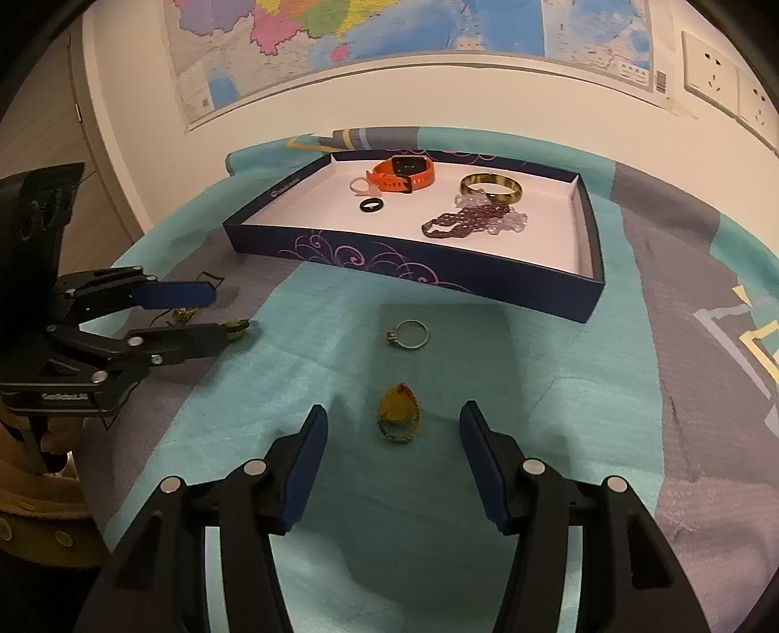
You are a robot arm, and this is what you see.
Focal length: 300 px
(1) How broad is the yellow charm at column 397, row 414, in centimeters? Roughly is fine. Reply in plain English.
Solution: The span of the yellow charm at column 397, row 414 from edge to edge is 2 cm.
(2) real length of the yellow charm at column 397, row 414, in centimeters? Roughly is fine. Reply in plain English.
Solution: Physically, the yellow charm at column 397, row 414 is about 3 cm in length.
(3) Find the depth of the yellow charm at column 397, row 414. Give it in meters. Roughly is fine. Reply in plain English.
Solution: The yellow charm at column 397, row 414 appears at a camera distance of 0.12 m.
